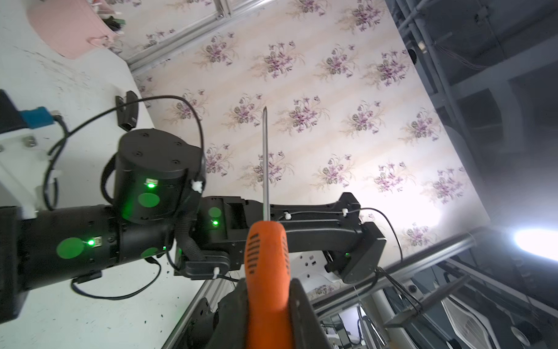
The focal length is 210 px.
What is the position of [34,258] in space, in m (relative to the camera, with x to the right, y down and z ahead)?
(-0.171, 0.055, 0.137)

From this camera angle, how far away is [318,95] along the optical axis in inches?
30.48

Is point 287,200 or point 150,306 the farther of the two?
point 287,200

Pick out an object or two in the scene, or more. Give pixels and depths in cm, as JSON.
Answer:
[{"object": "screwdriver", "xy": [268, 253], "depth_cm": 8.6}]

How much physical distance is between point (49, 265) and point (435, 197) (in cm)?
98.4

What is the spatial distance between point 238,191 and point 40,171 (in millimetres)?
528

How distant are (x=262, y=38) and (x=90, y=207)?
2.568ft

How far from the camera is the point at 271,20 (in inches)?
30.01

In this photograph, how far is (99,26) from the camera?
15.70 inches

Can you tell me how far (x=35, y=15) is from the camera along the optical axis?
0.370 meters

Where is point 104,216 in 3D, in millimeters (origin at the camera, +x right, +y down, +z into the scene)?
(-149, 33, 171)

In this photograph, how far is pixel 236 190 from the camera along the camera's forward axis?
2.535ft

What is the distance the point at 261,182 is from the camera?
77.5cm

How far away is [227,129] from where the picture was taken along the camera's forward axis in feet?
2.522

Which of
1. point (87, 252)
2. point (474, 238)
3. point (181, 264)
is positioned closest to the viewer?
point (87, 252)

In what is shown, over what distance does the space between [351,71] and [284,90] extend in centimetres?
25.7

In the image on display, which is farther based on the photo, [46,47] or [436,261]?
[436,261]

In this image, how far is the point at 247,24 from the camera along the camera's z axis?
76.0 centimetres
